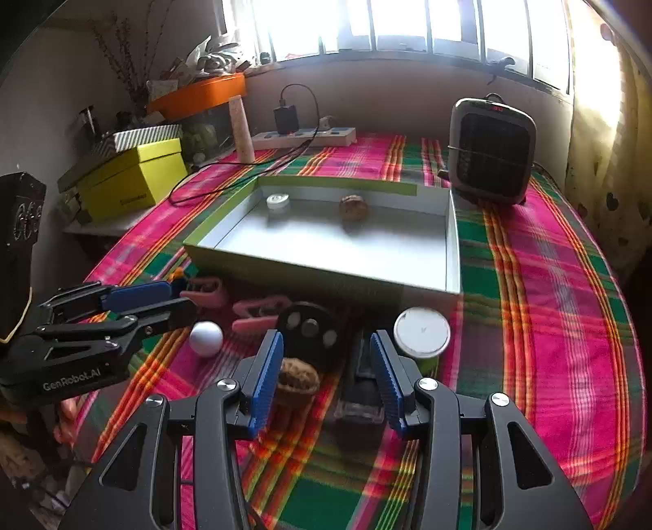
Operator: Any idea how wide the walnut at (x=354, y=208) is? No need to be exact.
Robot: 0.03 meters.
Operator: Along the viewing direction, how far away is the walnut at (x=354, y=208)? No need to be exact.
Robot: 0.25 meters.
